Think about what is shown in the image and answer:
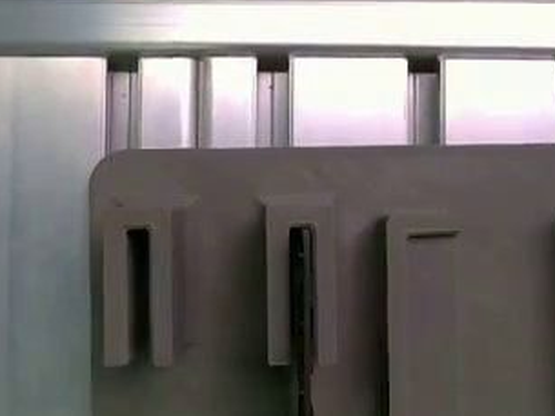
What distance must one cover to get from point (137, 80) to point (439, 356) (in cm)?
10.4

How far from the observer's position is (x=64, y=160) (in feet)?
0.613

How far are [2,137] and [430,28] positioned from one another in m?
0.116

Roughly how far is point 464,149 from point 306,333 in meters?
0.062

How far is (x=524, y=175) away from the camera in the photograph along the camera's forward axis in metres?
0.184

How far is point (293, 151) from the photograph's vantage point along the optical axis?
0.182 meters

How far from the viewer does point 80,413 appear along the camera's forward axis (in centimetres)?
18.6

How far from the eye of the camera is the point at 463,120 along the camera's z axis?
0.189 metres

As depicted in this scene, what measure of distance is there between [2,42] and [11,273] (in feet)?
0.200

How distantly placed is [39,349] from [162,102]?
0.072 meters

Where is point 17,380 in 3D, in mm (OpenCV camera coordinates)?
(-68, 45, 187)

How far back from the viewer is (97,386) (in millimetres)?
183

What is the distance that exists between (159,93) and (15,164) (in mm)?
42

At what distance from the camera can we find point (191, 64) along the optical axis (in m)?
0.188

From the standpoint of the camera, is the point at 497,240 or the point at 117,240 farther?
the point at 497,240

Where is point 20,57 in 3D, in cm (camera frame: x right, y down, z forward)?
(-6.8, -4.0, 18.7)

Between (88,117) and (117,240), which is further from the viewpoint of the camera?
(88,117)

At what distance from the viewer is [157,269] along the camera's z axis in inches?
6.27

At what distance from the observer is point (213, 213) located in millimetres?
182

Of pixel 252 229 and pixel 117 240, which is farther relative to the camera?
pixel 252 229

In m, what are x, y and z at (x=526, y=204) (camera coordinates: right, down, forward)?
(0.063, -0.001, 0.183)
